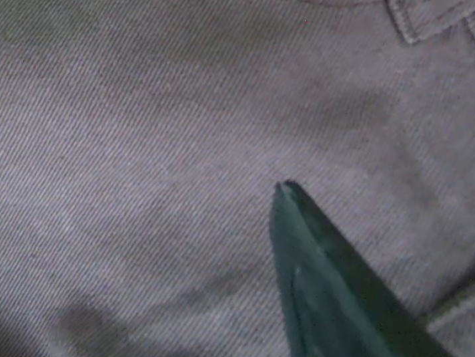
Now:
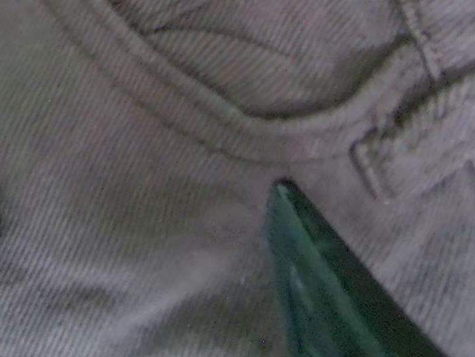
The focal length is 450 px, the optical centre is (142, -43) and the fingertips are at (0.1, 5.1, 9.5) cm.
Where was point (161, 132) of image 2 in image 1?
out of view
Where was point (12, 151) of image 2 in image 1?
out of view
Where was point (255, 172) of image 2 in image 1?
[319, 10]
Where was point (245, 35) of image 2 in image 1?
out of view
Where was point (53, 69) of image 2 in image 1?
out of view
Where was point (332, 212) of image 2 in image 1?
[370, 44]
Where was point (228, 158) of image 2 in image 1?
[299, 1]
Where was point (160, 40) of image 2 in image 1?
out of view
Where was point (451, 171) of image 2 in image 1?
[454, 22]
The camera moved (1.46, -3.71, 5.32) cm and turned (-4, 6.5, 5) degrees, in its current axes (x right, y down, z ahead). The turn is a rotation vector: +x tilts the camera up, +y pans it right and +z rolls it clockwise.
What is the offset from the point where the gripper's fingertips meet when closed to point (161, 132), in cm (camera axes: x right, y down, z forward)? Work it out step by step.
In image 1: out of view, so can't triangulate
Depth ≈ 9.1 cm
Right of the camera ≈ 0.4 cm
Down from the camera ≈ 3.3 cm
Offset = (right, down, depth) − fingertips = (0.4, 3.3, 9.1) − (0.1, 5.1, 9.5) = (0.3, -1.8, -0.4) cm
Is that point where the fingertips would close? maybe
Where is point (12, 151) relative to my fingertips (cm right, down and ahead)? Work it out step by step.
In image 1: out of view, so can't triangulate
Depth ≈ 9.2 cm
Right of the camera ≈ -2.7 cm
Down from the camera ≈ 3.7 cm
Offset = (right, down, depth) − fingertips = (-2.7, 3.7, 9.2) − (0.1, 5.1, 9.5) = (-2.8, -1.4, -0.3) cm
Is that point where the fingertips would close? maybe
